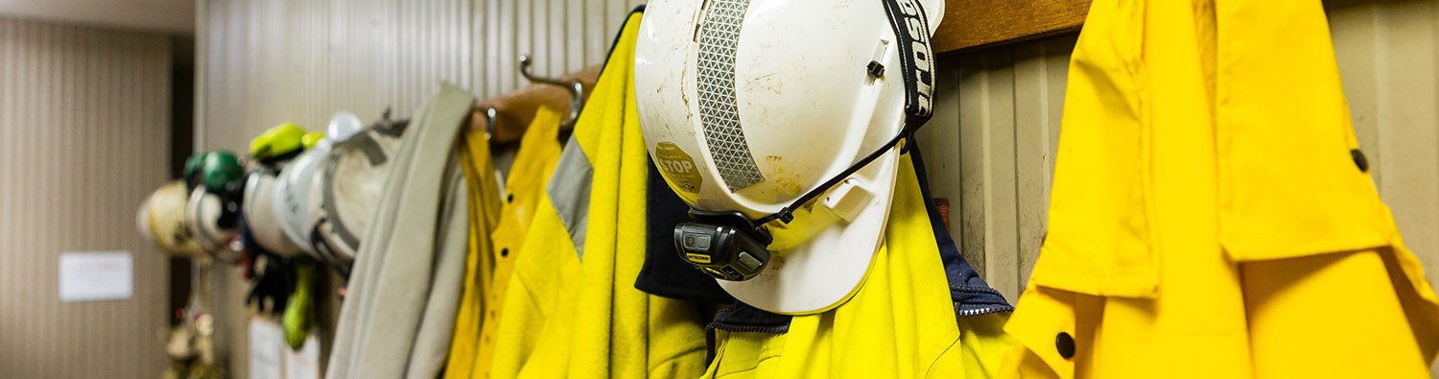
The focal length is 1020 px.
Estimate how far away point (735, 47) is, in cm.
89.7
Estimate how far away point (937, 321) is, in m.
0.920
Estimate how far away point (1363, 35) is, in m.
0.842
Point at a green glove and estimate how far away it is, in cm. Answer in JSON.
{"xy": [299, 306], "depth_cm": 227.9}
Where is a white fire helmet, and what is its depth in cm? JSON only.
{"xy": [351, 191], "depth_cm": 170.4}
